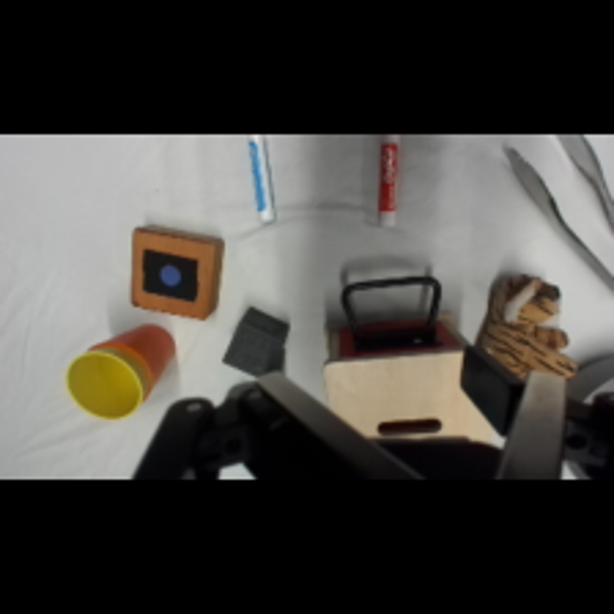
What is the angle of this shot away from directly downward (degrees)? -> ~17°
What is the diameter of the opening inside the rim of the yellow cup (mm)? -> ~79 mm
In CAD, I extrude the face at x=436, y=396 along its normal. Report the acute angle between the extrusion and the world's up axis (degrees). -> ~1°
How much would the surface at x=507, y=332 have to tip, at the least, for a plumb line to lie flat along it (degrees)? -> ~46°
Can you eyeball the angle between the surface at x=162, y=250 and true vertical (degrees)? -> ~86°
